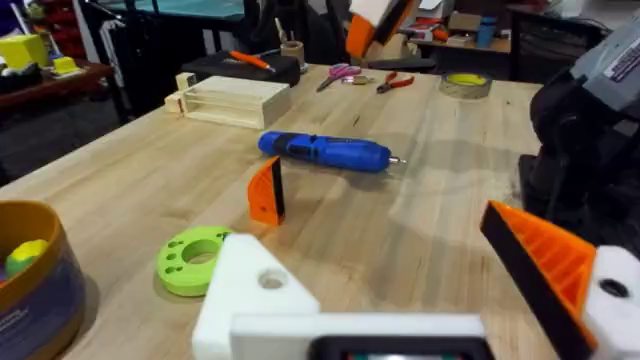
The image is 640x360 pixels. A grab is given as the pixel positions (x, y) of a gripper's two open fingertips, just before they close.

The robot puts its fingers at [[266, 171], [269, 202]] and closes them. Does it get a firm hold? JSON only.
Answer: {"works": true}

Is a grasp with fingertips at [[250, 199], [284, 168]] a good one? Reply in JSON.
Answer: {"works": true}

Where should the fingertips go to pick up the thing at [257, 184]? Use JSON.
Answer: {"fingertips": [[238, 196], [294, 173]]}

